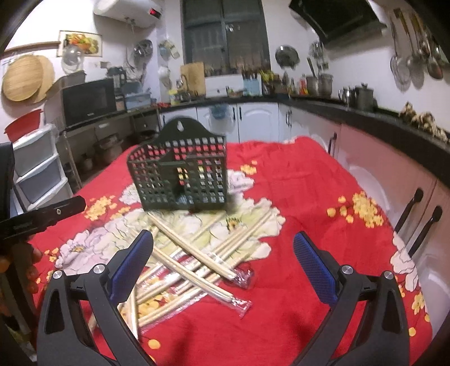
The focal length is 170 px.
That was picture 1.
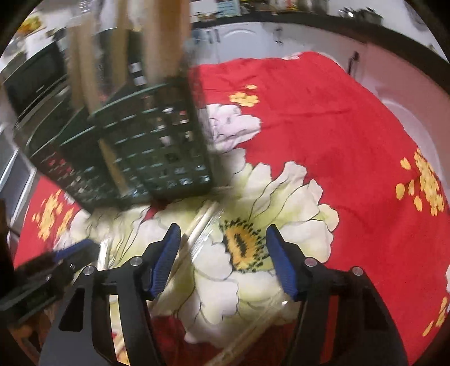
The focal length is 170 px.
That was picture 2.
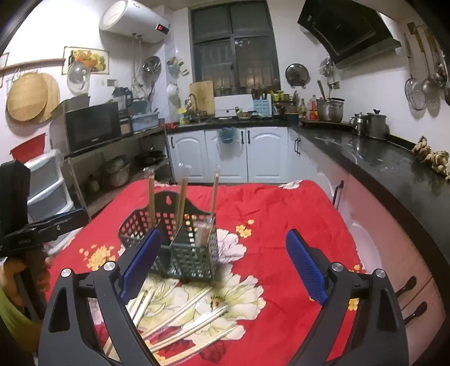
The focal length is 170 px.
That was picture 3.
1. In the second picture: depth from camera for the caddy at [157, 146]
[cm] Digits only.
10
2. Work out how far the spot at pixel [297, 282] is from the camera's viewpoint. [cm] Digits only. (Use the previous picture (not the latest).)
6
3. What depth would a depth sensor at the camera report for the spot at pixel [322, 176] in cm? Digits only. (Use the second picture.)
14
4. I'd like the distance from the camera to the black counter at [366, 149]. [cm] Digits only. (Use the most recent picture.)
46
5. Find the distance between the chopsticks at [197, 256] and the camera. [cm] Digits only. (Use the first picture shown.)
21
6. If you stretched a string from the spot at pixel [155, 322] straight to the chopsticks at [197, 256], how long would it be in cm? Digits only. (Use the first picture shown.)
10
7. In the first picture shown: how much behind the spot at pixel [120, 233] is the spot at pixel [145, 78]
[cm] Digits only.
143
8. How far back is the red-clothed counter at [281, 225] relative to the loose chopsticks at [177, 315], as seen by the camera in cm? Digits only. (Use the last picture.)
18
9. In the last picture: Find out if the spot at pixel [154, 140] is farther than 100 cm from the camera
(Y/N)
Y
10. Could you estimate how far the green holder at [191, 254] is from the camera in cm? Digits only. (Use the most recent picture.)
25
